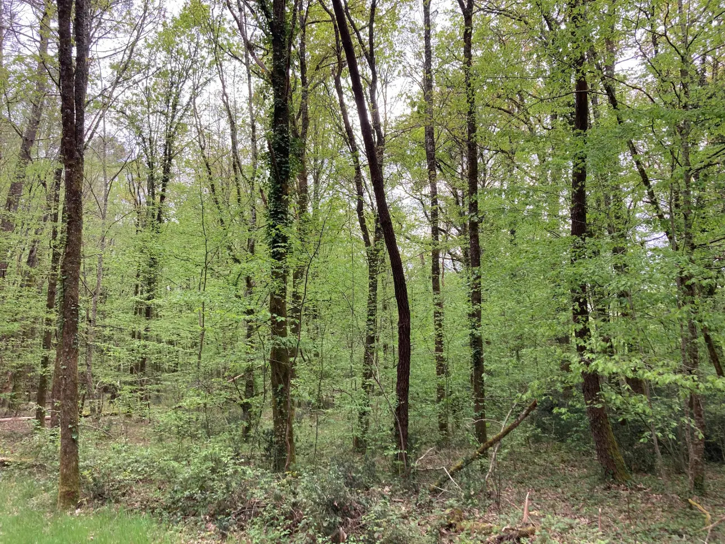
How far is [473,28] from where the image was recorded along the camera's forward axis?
980 centimetres

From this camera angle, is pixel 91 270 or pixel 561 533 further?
pixel 91 270

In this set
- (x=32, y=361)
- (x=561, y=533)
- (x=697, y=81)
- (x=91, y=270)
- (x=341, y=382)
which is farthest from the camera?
(x=91, y=270)

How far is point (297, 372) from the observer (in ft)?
32.9

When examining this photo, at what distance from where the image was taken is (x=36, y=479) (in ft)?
24.3

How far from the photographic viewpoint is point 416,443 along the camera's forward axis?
32.2 feet

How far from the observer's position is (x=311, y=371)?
10.2 meters

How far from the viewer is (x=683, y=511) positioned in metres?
6.22

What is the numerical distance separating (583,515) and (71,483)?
8977 mm

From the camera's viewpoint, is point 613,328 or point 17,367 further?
point 17,367

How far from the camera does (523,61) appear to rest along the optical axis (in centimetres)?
795

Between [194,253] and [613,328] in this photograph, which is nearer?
[613,328]

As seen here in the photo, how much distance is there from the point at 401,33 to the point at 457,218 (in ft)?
22.9

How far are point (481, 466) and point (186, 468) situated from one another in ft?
20.8

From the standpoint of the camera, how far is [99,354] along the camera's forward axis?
1584 centimetres

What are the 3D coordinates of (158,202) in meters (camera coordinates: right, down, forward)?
(-8.97, -3.04, 15.18)

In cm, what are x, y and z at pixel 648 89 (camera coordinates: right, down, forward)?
(639, -409, 773)

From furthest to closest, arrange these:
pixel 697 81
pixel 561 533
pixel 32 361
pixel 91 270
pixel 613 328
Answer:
1. pixel 91 270
2. pixel 32 361
3. pixel 697 81
4. pixel 613 328
5. pixel 561 533

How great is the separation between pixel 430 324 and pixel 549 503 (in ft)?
16.3

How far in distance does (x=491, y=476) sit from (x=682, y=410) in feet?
18.9

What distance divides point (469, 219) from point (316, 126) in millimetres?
8007

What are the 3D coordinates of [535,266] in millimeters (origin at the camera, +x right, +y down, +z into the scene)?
(3637, -118, 7250)

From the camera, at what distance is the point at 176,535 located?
487 cm
